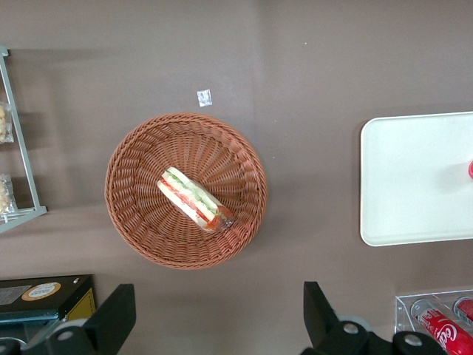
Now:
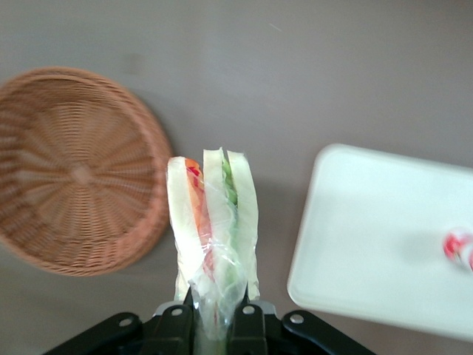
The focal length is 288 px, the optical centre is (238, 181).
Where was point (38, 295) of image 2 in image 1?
[169, 295]
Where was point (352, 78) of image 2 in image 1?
[371, 65]
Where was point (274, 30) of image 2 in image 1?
[305, 45]
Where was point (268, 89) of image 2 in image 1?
[311, 90]
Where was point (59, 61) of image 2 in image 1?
[149, 110]
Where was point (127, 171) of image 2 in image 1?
[221, 180]
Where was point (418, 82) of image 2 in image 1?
[420, 55]
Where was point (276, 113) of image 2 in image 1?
[320, 106]
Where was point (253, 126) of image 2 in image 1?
[306, 121]
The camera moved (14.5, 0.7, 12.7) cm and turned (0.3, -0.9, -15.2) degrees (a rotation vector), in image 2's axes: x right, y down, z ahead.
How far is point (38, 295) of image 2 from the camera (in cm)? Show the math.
Match in image 1: (169, 295)
Lens distortion: small
With the camera's turn undone = (169, 295) rotated by (-0.3, 0.9, 15.2) degrees = (146, 275)
Parallax in x = 146 - 38 = 108 px
Pixels from centre = 146 - 238 = -92 px
Depth = (focal length * move right - pixels from centre * move ahead) / parallax = (288 * 14.5 - (-92) * 12.7) / 108 = (4176 - (-1168.4)) / 108 = 5344.4 / 108 = 49.5 cm
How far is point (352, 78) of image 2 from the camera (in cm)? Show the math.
Match in image 1: (371, 65)
Lens distortion: small
With the camera's turn undone = (371, 65) rotated by (-0.3, 0.9, 15.2) degrees = (402, 106)
Parallax in x = 402 - 352 = 50 px
Pixels from centre = 402 - 238 = 164 px
Depth = (focal length * move right - pixels from centre * move ahead) / parallax = (288 * 14.5 - 164 * 12.7) / 50 = (4176 - 2082.8) / 50 = 2093.2 / 50 = 41.9 cm
